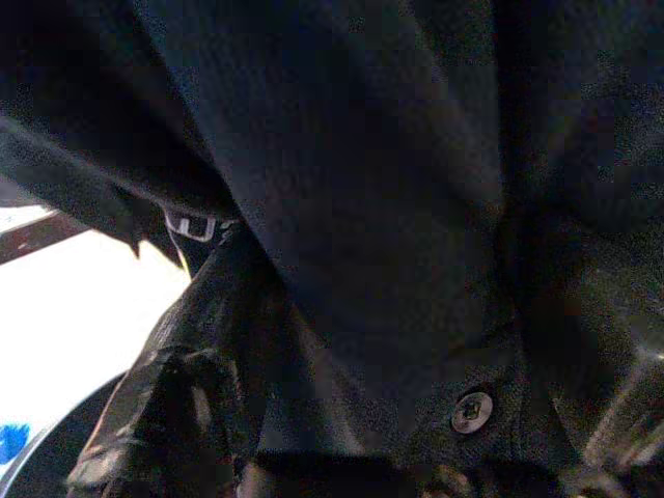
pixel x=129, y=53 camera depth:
59 millimeters
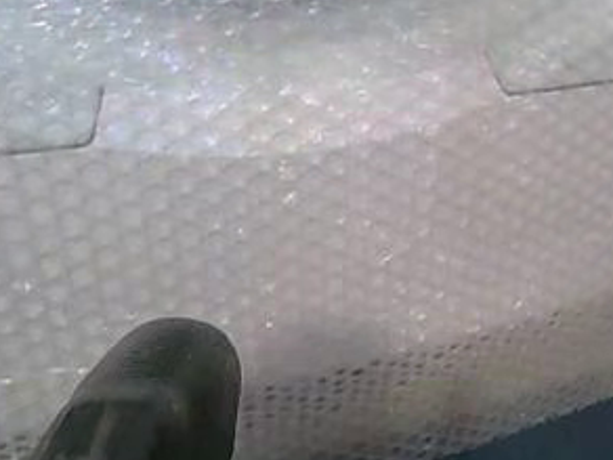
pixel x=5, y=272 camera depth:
283 millimeters
